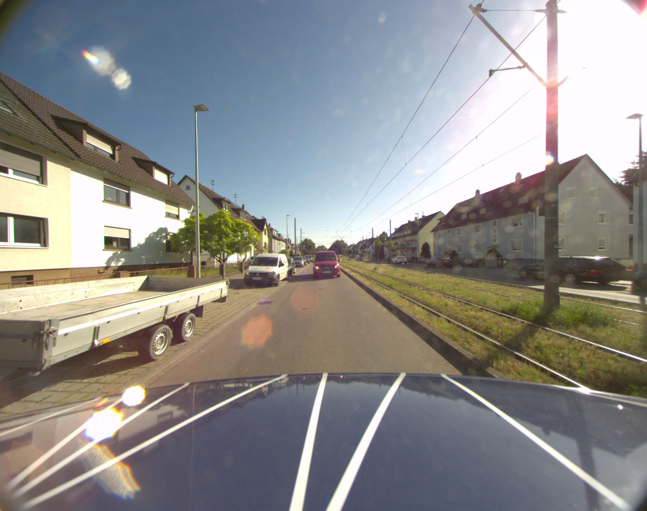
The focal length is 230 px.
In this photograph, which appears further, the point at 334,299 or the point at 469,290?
the point at 469,290

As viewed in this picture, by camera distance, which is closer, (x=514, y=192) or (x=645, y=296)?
(x=645, y=296)

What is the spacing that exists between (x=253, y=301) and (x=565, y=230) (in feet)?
107

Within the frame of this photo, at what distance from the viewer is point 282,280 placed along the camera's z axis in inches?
540

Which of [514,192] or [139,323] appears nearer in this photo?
[139,323]

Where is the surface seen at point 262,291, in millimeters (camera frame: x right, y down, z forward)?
(-2991, 1784, 11259)

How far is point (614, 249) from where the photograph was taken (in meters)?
24.2

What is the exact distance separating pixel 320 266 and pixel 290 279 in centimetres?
283

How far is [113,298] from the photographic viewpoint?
5.08m

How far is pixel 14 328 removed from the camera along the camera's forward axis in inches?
125

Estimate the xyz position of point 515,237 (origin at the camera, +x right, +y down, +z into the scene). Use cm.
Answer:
(2252, -205, 2678)

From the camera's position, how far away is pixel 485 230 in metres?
31.7

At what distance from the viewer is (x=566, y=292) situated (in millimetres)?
9967

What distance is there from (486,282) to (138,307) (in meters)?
16.1

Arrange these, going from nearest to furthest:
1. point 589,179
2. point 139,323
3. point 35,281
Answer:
point 139,323 < point 35,281 < point 589,179

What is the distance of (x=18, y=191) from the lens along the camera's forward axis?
9.35 m

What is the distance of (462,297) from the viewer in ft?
26.9

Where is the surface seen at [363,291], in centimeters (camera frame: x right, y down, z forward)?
(183, 164, 1044)

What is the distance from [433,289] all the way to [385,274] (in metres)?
8.00

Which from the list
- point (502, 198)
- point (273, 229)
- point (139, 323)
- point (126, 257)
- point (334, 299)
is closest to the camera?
point (139, 323)

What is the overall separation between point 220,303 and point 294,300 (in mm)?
3642

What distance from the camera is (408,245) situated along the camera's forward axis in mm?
56237

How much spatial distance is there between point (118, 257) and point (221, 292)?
41.8 feet
